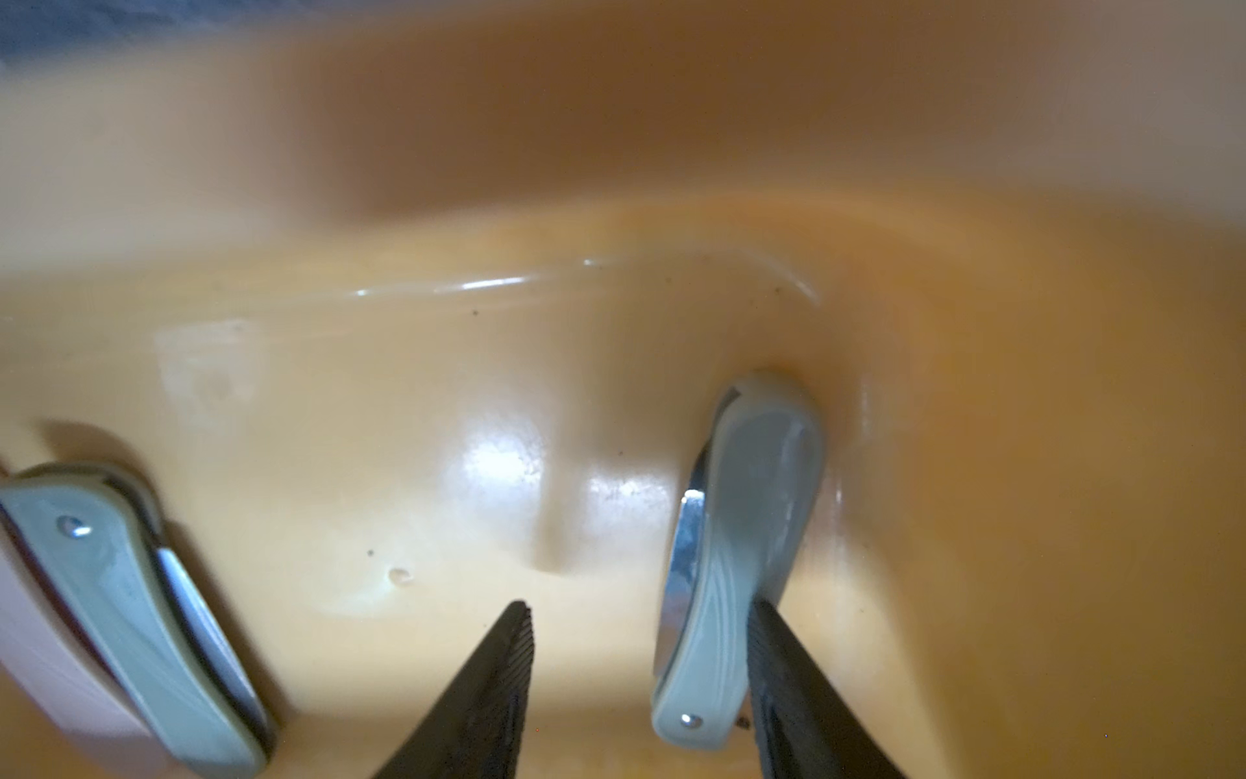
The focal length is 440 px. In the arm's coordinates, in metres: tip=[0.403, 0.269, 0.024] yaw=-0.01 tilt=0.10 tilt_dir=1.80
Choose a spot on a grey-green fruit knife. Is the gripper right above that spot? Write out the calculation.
Grey-green fruit knife: at (735, 554)
Where the gripper would land: (635, 587)
Gap right in the image ≈ 0.020 m
Gap up in the image ≈ 0.019 m
Image right, in the arm's axes = (cos(yaw), sin(yaw)) = (cos(-0.01), sin(-0.01)) = (1.000, -0.010)
Image up, in the arm's axes = (-sin(yaw), cos(yaw)) = (0.010, 1.000)
Move = gap right · image right + gap up · image up = 0.020 · (1.000, -0.010) + 0.019 · (0.010, 1.000) = (0.020, 0.019) m
New position = tip + move = (0.403, 0.269) + (0.020, 0.019) = (0.423, 0.288) m
Length of the move = √(0.020² + 0.019²) = 0.028 m
Lined up (within 0.02 m)? 0.028 ≥ 0.02, so no
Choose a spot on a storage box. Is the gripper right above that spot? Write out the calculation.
Storage box: at (405, 405)
Where the gripper would land: (635, 587)
Gap right in the image ≈ -0.047 m
Gap up in the image ≈ 0.045 m
Image right, in the arm's axes = (cos(yaw), sin(yaw)) = (cos(-0.01), sin(-0.01)) = (1.000, -0.010)
Image up, in the arm's axes = (-sin(yaw), cos(yaw)) = (0.010, 1.000)
Move = gap right · image right + gap up · image up = -0.047 · (1.000, -0.010) + 0.045 · (0.010, 1.000) = (-0.047, 0.045) m
New position = tip + move = (0.403, 0.269) + (-0.047, 0.045) = (0.356, 0.314) m
Length of the move = √((-0.047)² + 0.045²) = 0.065 m
Lined up (within 0.02 m)? 0.065 ≥ 0.02, so no
